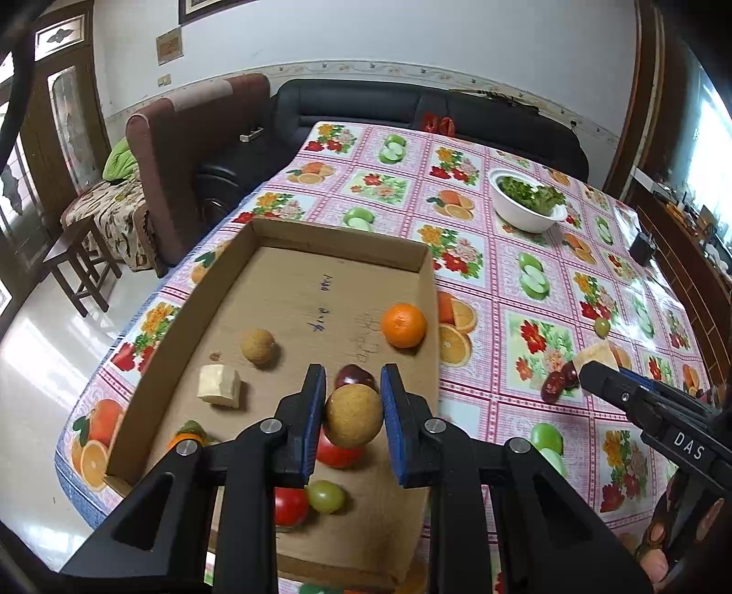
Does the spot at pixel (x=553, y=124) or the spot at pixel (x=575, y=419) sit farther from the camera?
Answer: Between the spot at pixel (x=575, y=419) and the spot at pixel (x=553, y=124), the one that lies farther from the camera is the spot at pixel (x=553, y=124).
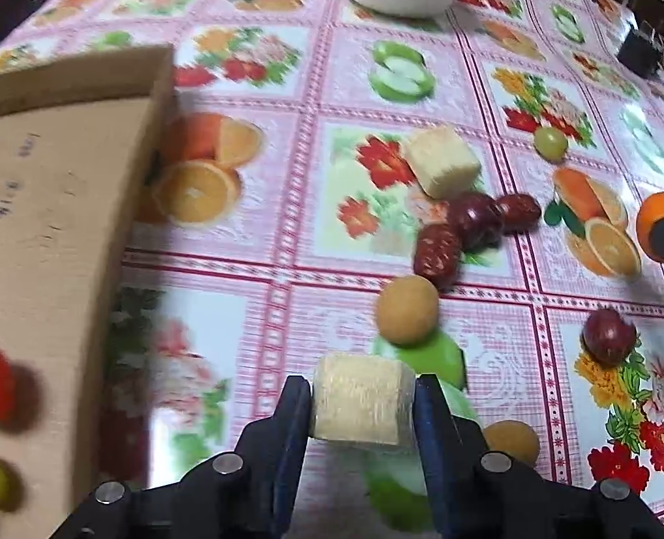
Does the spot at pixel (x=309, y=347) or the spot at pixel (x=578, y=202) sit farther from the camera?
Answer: Between the spot at pixel (x=578, y=202) and the spot at pixel (x=309, y=347), the one that lies farther from the camera is the spot at pixel (x=578, y=202).
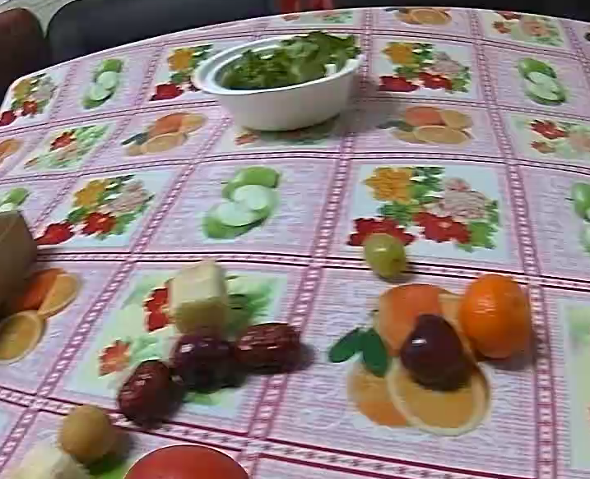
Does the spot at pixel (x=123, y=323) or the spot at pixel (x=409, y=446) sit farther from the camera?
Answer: Between the spot at pixel (x=409, y=446) and the spot at pixel (x=123, y=323), the one that lies farther from the camera is the spot at pixel (x=123, y=323).
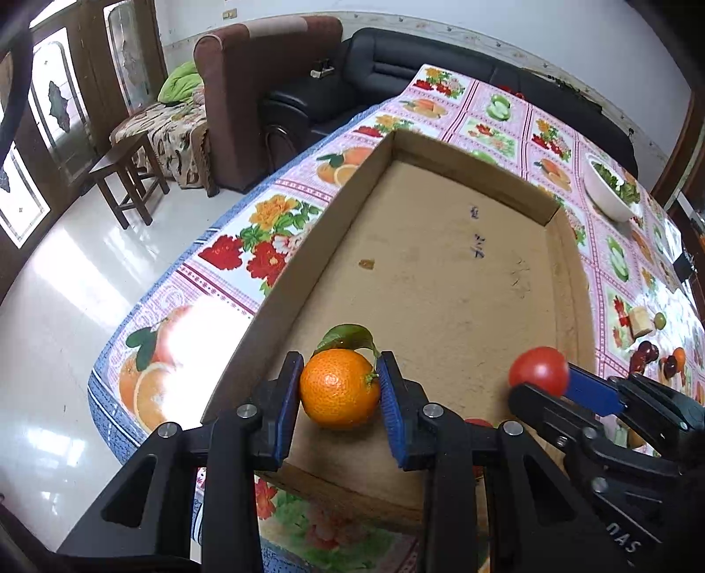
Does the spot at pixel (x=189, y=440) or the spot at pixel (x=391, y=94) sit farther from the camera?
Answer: Between the spot at pixel (x=391, y=94) and the spot at pixel (x=189, y=440), the one that lies farther from the camera is the spot at pixel (x=391, y=94).
